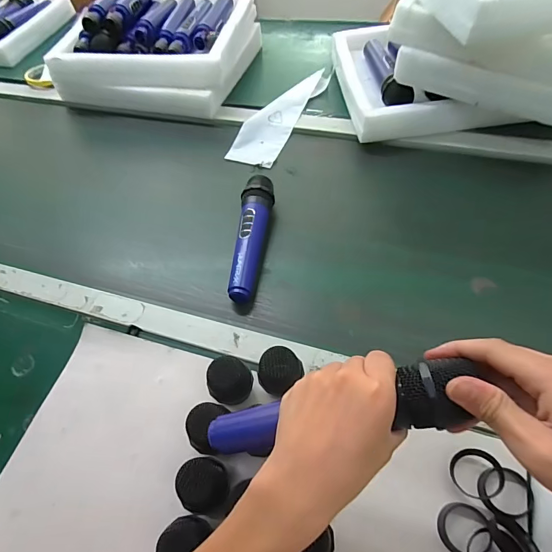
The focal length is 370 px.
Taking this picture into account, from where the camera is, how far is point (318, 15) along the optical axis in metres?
2.31

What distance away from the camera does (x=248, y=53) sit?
2.697ft

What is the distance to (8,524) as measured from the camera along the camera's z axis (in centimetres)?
34.7

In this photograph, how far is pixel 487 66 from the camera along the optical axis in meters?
0.57

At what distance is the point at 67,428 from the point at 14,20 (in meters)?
1.04

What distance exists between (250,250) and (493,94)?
42.0cm

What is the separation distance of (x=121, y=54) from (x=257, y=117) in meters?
0.29

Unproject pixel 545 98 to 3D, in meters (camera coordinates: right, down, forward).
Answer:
(0.369, -0.240, 0.559)

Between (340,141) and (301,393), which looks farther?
(340,141)

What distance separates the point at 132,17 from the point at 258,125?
0.35m

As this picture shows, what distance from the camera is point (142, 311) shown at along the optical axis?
0.49m

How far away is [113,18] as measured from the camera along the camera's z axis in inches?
29.50

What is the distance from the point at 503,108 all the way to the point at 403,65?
159 millimetres

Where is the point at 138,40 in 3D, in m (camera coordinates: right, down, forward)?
(-0.270, -0.451, 0.757)

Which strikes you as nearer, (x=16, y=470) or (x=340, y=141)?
(x=16, y=470)

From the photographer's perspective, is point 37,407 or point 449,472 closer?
point 449,472

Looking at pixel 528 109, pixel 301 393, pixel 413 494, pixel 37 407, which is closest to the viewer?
pixel 301 393

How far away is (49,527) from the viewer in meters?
0.34

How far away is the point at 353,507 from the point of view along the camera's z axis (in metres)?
0.34

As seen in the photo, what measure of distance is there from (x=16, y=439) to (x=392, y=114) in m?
0.69

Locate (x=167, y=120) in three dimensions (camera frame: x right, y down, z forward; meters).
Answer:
(-0.225, -0.313, 0.785)

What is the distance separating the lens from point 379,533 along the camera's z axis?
331mm

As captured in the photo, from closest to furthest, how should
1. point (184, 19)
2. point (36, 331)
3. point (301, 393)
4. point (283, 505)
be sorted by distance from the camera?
1. point (283, 505)
2. point (301, 393)
3. point (36, 331)
4. point (184, 19)
